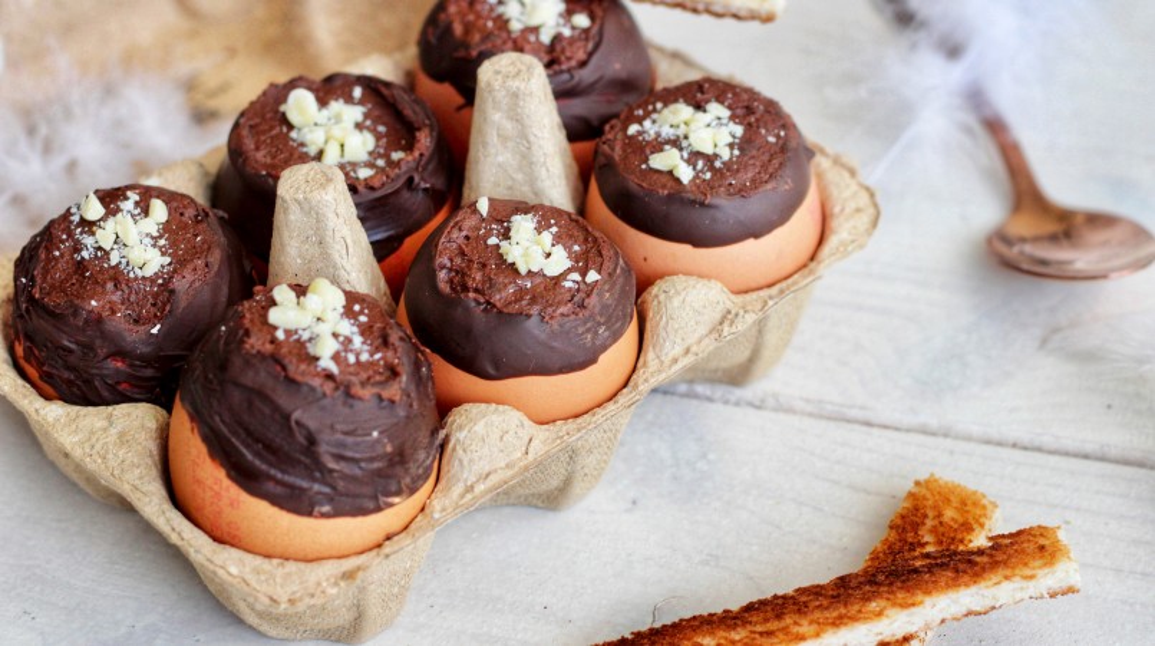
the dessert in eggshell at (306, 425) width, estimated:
4.6 cm
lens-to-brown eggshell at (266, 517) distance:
32.8 cm
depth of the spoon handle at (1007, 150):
47.7 cm
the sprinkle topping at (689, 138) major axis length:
2.2 cm
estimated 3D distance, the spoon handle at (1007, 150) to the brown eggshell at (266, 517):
23.0 cm
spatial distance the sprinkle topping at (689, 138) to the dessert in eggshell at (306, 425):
10.3 cm
